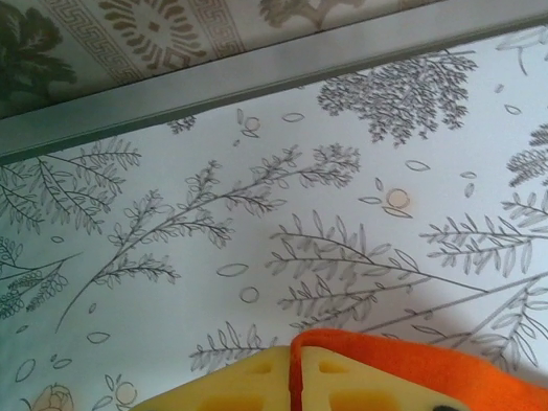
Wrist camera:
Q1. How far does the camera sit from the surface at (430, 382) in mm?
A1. 114 millimeters

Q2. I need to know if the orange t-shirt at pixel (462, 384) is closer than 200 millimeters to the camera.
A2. yep

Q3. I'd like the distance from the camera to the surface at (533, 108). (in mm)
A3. 143 millimeters

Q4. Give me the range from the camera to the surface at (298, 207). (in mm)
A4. 150 millimeters

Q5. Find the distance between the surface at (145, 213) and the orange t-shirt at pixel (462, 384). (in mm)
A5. 126 millimeters

